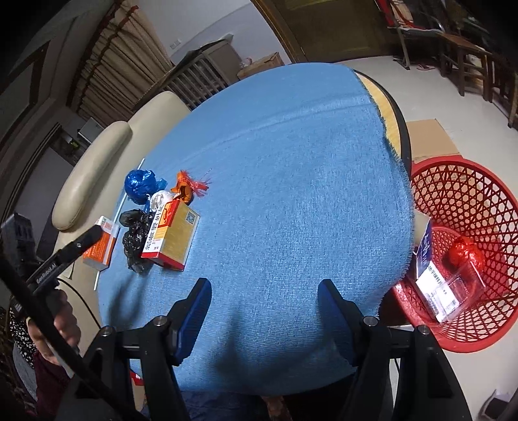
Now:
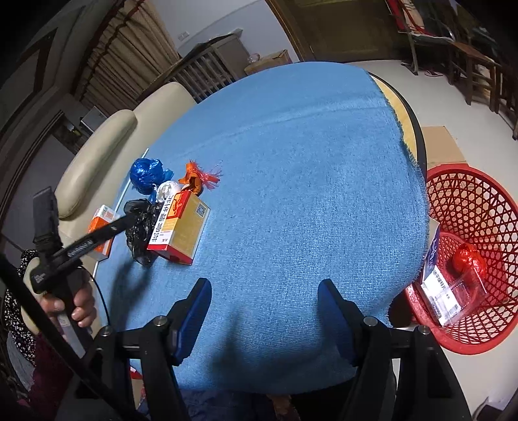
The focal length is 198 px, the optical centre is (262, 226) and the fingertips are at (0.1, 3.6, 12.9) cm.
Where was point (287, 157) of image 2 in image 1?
[271, 162]
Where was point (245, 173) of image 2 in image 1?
[232, 180]
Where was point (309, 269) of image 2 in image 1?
[290, 271]
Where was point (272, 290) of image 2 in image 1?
[254, 292]
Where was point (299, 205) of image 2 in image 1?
[281, 208]
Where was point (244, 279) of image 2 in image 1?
[230, 283]
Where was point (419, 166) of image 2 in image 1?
[402, 161]
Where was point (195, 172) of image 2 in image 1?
[185, 181]
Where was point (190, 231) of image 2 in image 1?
[180, 238]
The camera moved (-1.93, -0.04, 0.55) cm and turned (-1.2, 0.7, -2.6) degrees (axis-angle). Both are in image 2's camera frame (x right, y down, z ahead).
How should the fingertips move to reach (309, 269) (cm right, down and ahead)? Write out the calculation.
Match in image 1: (290, 271)
Lens distortion: small
Without the rotation = (290, 271) rotated by (1.2, -0.7, 2.6) degrees = (285, 268)
Disparity in x = 285 - 309 = -24 px
Pixels from centre = 285 - 262 = 23 px
Depth = (focal length × move right - pixels from centre × move ahead) / disparity = (198 × (-1.93) - 23 × 0.55) / (-24) = (-382.14 - 12.65) / (-24) = -394.79 / (-24) = 16.4 cm
Right of the camera ≈ 4.1 cm
Down from the camera ≈ 3.7 cm
From the fingertips = (right, down, depth) - fingertips = (4.1, 3.7, 16.4) - (0.1, 3.6, 12.9) = (4.0, 0.1, 3.5) cm
Between the fingers? no
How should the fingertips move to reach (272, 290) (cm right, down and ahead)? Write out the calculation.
Match in image 1: (254, 292)
Lens distortion: small
Without the rotation = (254, 292) rotated by (1.2, -0.7, 2.6) degrees = (249, 287)
Disparity in x = 249 - 272 = -23 px
Pixels from centre = 249 - 262 = -13 px
Depth = (focal length × move right - pixels from centre × move ahead) / disparity = (198 × (-1.93) - (-13) × 0.55) / (-23) = (-382.14 - (-7.15)) / (-23) = -374.99 / (-23) = 16.3 cm
Right of the camera ≈ 0.9 cm
Down from the camera ≈ 5.4 cm
From the fingertips = (right, down, depth) - fingertips = (0.9, 5.4, 16.3) - (0.1, 3.6, 12.9) = (0.8, 1.8, 3.4) cm
Between the fingers? no
